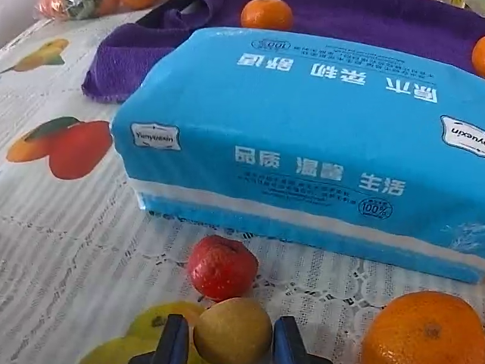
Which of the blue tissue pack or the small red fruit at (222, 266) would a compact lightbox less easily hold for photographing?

the blue tissue pack

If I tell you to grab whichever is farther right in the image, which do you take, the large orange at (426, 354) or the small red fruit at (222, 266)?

the large orange

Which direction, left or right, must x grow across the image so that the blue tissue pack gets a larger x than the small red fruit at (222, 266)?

right

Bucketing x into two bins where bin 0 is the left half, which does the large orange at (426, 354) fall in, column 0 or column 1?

column 1

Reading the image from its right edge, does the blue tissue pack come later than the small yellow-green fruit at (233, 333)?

no

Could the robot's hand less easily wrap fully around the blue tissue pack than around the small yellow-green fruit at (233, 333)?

yes

